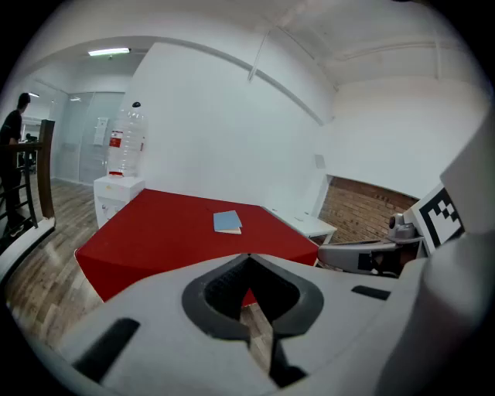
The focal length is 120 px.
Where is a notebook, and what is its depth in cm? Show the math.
Position in the image: (227, 222)
Opposite edges: (213, 222), (240, 222)
Apparent size = 240 − 213 = 27 px
Actual size ≈ 16.0 cm
Distance from the camera = focal length × actual size / apparent size = 120 × 16.0 / 27 = 71.1 cm
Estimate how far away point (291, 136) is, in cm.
126.6
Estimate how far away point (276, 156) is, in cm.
125.8
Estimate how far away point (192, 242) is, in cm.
45.5
